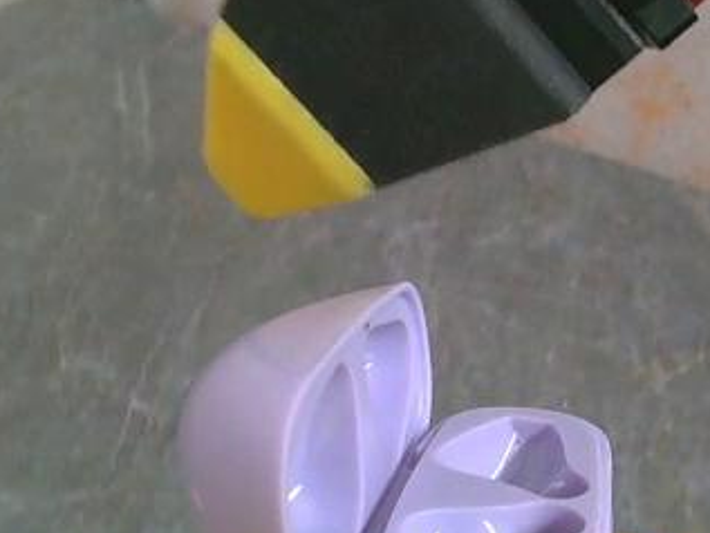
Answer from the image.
Pixel [202, 254] lies at roughly 51.9 cm from the camera.
Of pixel [346, 384] and pixel [614, 144], nearest the camera position is pixel [346, 384].
Pixel [184, 281] sits 49.9 cm from the camera.
Between pixel [565, 278] and pixel [706, 113], the one closer to the camera is pixel [565, 278].
Straight-line distance, pixel [202, 254] to pixel [184, 281]: 2.6 cm.
The distance between the camera and pixel [325, 384] comes out to 7.3 cm.
